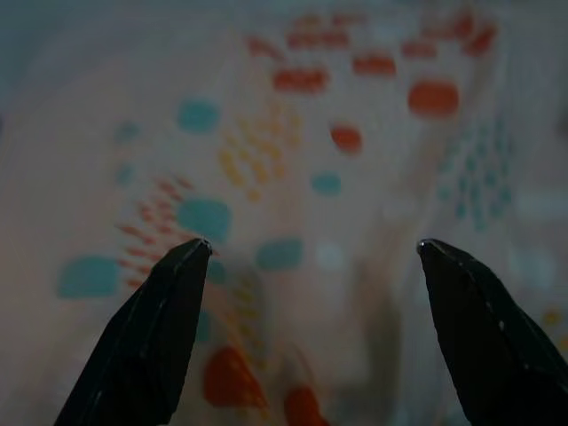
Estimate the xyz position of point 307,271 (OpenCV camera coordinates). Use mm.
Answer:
(9, 27, 170)

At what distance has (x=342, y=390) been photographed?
148mm

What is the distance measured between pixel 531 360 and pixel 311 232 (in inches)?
4.65

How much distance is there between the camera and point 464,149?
19.4 cm

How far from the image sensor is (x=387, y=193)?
0.609ft

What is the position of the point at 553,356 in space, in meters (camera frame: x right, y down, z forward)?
(0.050, 0.027, 0.068)

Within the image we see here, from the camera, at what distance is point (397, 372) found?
0.148m

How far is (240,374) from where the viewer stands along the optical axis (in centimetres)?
15.4

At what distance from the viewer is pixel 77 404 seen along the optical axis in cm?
6.5

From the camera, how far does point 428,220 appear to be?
0.585 ft

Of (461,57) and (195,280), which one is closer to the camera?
(195,280)

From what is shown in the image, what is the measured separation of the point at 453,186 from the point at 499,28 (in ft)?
0.426

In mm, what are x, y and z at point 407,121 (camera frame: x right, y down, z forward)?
(68, -52, 205)

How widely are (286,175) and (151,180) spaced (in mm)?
72

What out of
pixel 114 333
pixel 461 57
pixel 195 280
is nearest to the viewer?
pixel 114 333

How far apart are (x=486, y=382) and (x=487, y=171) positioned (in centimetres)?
13.9

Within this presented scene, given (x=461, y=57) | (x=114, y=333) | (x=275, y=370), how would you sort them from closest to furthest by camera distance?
(x=114, y=333) → (x=275, y=370) → (x=461, y=57)

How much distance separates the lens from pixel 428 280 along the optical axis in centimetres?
10.9

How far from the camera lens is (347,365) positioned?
15.1 cm

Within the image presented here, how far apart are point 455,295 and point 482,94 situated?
164mm

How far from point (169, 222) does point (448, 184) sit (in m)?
0.143
